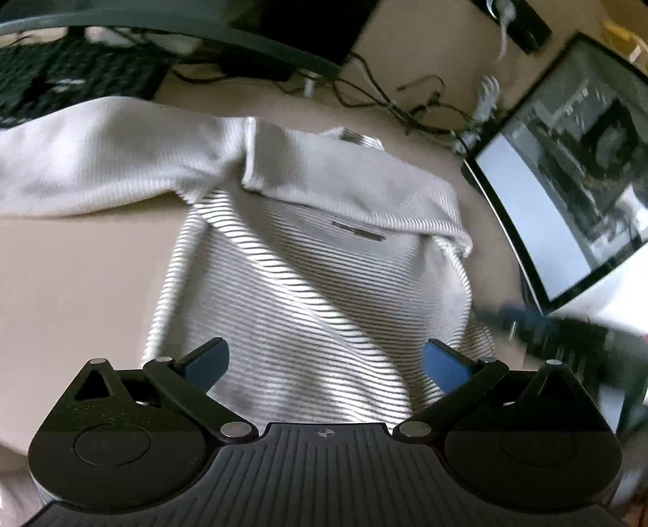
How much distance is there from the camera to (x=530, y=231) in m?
0.39

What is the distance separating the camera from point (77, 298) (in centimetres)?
13.9

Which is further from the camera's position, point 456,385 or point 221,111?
point 221,111

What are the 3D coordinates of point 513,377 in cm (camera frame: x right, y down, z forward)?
(6.2, 3.7, 8.1)

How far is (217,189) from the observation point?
220 mm

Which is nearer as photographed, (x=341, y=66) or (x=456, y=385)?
(x=456, y=385)

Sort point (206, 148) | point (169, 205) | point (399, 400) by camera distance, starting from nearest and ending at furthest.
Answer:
point (399, 400) → point (169, 205) → point (206, 148)

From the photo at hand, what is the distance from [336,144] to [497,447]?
0.34 m

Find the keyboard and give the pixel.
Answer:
(60,81)

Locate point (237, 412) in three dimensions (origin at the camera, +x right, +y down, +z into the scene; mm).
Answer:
(-47, 80, 146)

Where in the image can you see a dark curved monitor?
[201, 15]

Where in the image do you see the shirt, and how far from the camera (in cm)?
[307,259], 22.8 cm

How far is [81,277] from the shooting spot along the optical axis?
147 mm

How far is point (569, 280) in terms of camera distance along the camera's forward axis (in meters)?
0.32

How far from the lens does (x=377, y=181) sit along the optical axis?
1.117 feet

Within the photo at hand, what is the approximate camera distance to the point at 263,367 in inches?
6.69

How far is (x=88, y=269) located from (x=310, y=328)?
15.4 centimetres

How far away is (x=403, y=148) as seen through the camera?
46.1cm

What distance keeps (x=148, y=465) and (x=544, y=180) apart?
1.755ft

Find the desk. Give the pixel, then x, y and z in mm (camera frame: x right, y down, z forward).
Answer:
[72, 283], at (-157, 12, 141)

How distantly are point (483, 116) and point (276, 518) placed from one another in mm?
660

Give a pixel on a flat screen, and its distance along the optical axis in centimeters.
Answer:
(575, 194), 32.0 centimeters
